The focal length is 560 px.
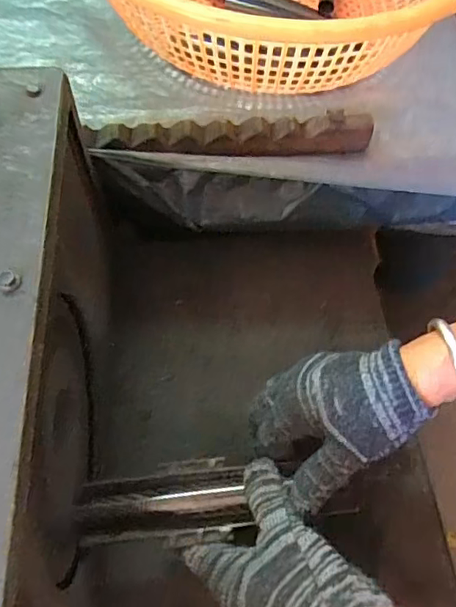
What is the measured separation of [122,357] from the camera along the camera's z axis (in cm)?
50.4

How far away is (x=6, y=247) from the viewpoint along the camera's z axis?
0.304 meters

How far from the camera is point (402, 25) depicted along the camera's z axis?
1.265ft

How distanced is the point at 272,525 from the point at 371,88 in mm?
399

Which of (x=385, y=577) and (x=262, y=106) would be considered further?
(x=262, y=106)

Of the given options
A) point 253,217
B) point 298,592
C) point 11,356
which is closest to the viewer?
point 11,356

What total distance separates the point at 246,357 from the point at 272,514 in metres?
0.189

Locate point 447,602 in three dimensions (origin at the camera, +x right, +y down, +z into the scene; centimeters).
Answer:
(16.3, 21.8, 43.0)

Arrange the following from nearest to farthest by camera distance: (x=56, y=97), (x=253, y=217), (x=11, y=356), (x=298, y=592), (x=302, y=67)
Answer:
(x=11, y=356)
(x=298, y=592)
(x=56, y=97)
(x=302, y=67)
(x=253, y=217)

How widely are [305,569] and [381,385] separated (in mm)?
114

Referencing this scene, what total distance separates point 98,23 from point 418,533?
545 millimetres

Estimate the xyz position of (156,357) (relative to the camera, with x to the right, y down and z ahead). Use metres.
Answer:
(-0.063, 0.047, 0.512)

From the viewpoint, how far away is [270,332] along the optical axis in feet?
1.767

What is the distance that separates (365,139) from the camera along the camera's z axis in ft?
1.544

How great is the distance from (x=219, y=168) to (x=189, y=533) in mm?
271

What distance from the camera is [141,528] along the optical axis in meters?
0.382

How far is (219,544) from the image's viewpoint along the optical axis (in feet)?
1.240

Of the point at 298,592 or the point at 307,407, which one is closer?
the point at 298,592

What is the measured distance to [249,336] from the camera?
0.535 metres

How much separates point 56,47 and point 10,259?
1.043 feet

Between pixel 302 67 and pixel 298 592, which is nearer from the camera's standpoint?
pixel 298 592

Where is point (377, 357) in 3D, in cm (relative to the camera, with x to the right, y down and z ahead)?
(10.0, 3.5, 37.1)

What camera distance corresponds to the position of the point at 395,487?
475mm
